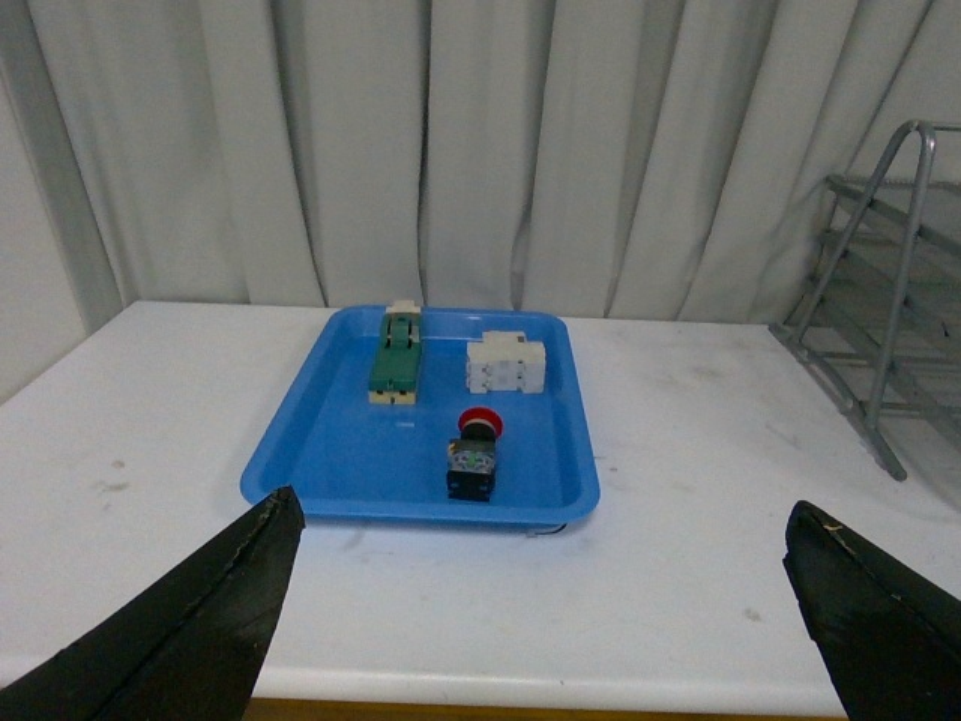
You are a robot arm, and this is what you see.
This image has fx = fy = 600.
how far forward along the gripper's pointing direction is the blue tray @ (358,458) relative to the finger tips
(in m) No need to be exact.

0.32 m.

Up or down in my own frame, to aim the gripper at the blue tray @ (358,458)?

Down.

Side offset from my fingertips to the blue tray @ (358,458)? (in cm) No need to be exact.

11 cm left.

